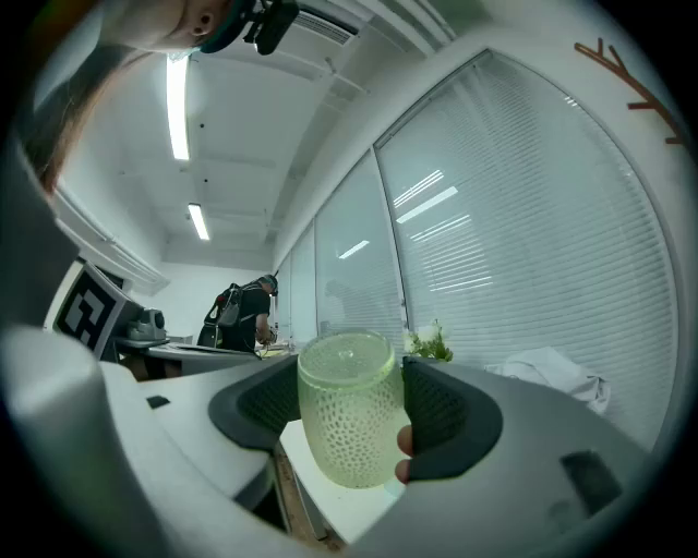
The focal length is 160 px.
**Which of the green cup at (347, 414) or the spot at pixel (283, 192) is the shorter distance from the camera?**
the green cup at (347, 414)

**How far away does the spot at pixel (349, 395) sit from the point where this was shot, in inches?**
2.8 in

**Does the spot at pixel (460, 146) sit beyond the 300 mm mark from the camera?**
yes

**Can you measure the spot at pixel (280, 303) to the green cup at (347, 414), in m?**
3.441 m

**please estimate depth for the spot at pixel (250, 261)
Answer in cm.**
395.0 cm

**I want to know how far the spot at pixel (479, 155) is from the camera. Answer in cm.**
49.1 cm

